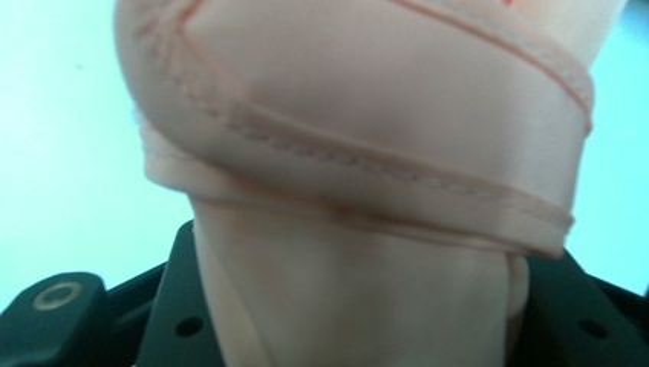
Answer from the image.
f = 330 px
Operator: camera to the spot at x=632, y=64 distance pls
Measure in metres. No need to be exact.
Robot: 0.19 m.
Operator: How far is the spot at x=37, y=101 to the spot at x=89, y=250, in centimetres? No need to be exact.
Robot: Straight line: 8 cm.
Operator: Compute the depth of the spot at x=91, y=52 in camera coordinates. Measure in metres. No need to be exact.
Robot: It's roughly 0.17 m from the lens.
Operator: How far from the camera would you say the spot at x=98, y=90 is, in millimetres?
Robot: 164 mm.
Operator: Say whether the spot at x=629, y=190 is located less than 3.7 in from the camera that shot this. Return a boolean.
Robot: false
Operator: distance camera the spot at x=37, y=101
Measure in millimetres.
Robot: The depth is 162 mm.
